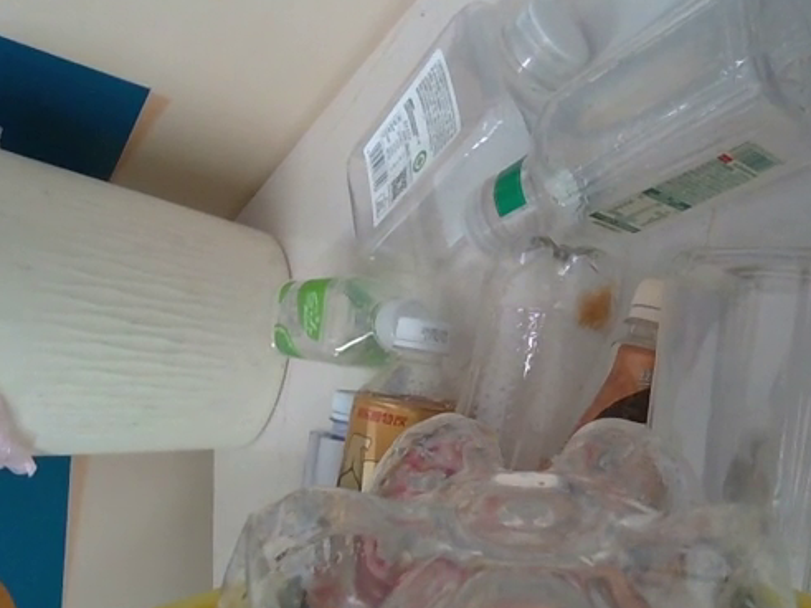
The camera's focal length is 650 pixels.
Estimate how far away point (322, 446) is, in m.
0.41
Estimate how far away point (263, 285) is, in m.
0.57
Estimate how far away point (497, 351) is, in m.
0.30
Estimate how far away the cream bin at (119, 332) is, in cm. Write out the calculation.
True size ≈ 21.5 cm
Edges: (129, 190), (129, 451)
Apparent size = 451 - 190 = 261 px
Depth = focal length * true size / apparent size = 650 * 21.5 / 261 = 53.5 cm
